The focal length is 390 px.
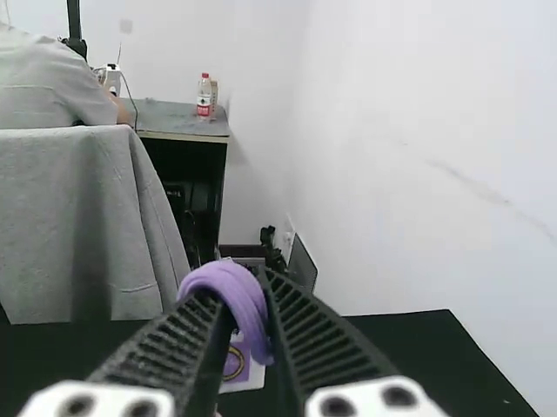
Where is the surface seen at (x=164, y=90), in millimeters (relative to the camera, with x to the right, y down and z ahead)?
(-518, -550, 1898)

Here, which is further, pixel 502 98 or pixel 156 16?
pixel 156 16

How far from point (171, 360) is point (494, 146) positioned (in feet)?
2.244

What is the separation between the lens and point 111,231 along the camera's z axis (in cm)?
77.2

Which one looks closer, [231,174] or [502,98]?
[502,98]

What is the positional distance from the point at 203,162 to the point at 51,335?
1415mm

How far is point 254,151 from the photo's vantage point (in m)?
1.816

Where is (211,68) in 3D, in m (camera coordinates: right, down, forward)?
(-0.290, -0.644, 1.854)

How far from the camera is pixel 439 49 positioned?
793 millimetres

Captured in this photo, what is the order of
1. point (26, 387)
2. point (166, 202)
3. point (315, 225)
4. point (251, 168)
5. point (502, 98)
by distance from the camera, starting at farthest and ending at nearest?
point (251, 168) > point (315, 225) > point (166, 202) > point (502, 98) > point (26, 387)

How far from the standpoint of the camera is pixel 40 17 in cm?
167.6

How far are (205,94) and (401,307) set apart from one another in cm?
130.1

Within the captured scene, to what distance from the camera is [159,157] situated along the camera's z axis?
73.55 inches

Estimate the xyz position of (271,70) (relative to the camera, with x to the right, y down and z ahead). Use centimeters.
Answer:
(-0.3, -57.8, 169.4)

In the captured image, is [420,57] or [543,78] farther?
[420,57]

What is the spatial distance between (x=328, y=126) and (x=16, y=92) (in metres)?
0.882

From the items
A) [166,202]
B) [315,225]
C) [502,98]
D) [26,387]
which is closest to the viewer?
[26,387]

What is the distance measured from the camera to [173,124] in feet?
5.494

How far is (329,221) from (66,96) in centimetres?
80.7

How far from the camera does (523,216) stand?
0.580 meters

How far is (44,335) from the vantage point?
0.541m

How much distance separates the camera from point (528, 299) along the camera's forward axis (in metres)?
0.563

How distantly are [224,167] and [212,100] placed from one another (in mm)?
309
